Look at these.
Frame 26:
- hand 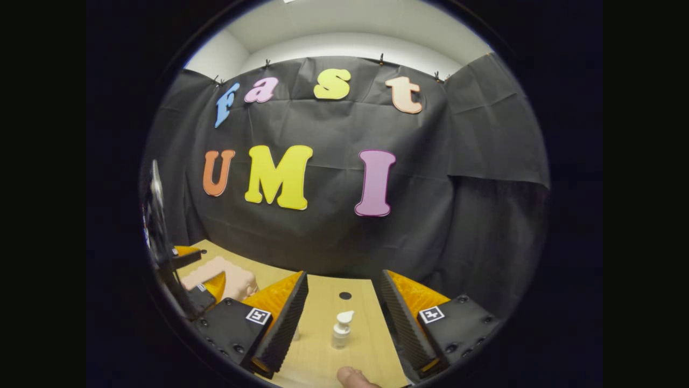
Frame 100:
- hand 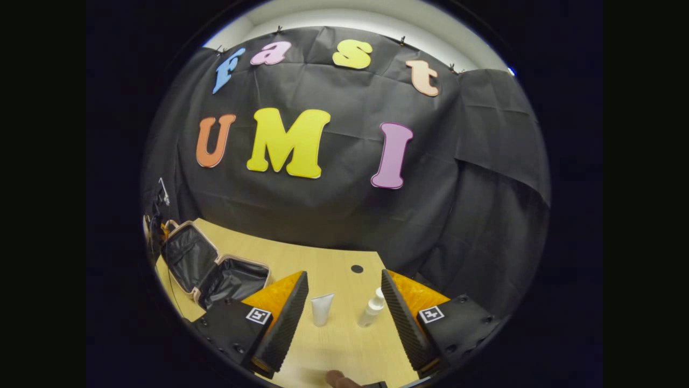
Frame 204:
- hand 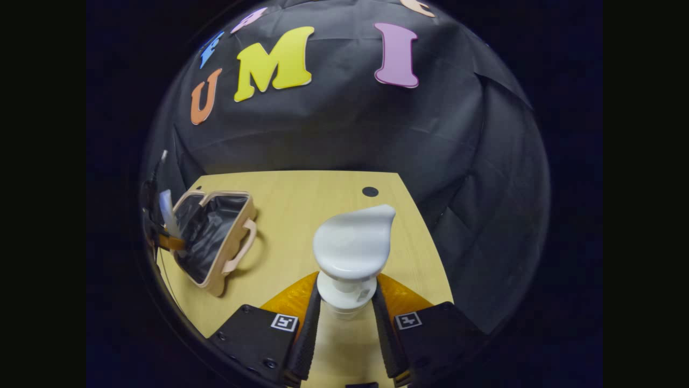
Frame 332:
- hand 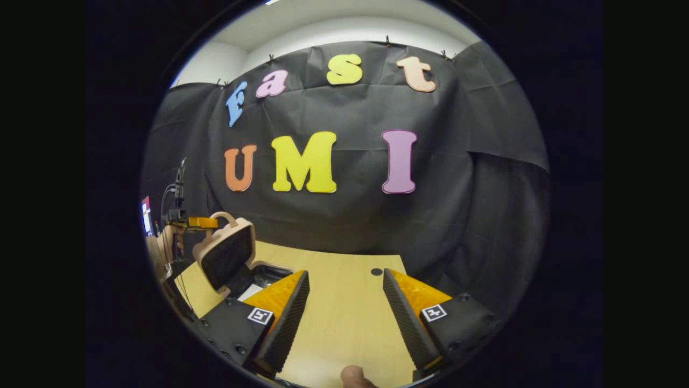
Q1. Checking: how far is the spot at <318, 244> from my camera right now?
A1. 0.921 meters

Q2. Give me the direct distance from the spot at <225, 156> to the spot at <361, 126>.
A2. 0.849 meters

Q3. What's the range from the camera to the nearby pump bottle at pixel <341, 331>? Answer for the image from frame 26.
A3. 0.320 meters

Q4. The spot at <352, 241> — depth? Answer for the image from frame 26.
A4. 0.794 meters

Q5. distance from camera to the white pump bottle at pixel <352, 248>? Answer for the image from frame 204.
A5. 0.087 meters

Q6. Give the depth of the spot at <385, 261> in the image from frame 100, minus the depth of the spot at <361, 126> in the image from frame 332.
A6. 0.234 meters

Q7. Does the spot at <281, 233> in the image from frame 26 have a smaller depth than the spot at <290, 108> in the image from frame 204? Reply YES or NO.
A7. NO

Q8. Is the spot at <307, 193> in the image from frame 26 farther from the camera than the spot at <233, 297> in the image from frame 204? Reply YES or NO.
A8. YES

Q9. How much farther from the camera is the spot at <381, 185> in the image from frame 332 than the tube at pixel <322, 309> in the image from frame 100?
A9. 0.422 meters

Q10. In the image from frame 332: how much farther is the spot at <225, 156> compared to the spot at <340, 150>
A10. 0.135 meters

